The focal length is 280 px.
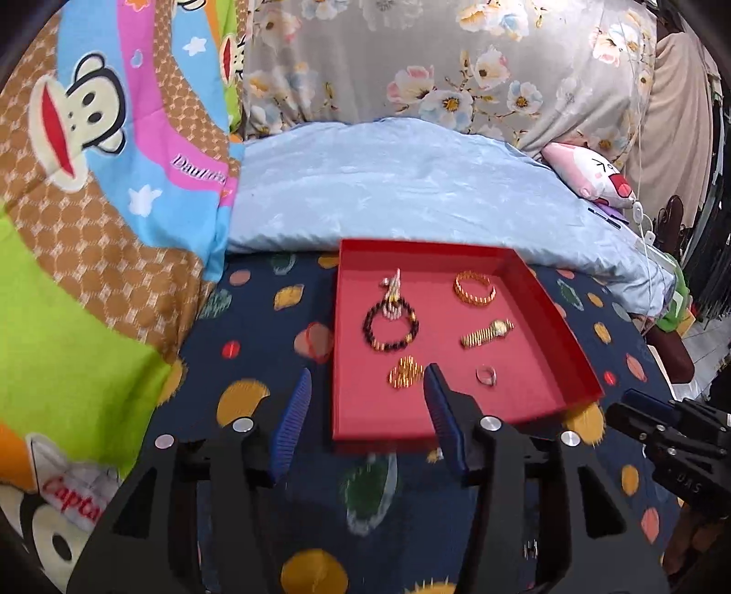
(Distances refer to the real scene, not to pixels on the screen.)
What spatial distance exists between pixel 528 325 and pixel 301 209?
1.177 ft

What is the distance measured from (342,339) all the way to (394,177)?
419 mm

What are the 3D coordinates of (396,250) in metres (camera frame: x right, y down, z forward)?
(0.039, -0.058, 0.348)

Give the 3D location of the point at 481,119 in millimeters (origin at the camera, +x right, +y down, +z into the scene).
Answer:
(474, -727, 909)

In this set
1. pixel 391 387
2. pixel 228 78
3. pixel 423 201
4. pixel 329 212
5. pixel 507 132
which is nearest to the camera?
pixel 391 387

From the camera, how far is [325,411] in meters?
0.221

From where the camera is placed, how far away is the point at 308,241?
36.7 centimetres

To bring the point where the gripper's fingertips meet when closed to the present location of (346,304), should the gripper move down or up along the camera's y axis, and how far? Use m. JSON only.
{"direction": "up", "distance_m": 0.026}

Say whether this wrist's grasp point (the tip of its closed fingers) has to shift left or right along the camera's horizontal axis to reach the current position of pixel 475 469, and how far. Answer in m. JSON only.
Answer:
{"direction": "right", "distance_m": 0.030}

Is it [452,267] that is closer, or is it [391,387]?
[391,387]

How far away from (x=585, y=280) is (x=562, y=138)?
903 millimetres

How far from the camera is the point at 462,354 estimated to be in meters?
0.274

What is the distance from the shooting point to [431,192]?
1.675ft

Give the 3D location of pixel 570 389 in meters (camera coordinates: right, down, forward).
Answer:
(0.211, 0.095, 0.221)

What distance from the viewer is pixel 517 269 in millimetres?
339

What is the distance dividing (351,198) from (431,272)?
0.191 metres

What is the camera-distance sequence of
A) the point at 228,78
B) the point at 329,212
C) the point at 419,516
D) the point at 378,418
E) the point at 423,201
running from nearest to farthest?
the point at 419,516 < the point at 378,418 < the point at 329,212 < the point at 423,201 < the point at 228,78

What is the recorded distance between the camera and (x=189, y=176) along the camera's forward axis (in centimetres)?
37.6

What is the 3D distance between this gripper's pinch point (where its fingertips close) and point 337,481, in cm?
11.4

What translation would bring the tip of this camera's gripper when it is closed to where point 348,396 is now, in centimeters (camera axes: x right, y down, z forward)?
(-1.4, 5.1, 10.2)

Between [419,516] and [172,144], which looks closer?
[419,516]

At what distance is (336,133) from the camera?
85.1cm

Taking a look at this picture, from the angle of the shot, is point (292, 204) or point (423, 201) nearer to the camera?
point (292, 204)

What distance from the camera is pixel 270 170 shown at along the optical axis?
1.784ft

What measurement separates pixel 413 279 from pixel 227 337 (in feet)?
0.771

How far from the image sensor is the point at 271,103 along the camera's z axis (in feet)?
2.782

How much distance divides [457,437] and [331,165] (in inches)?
24.74
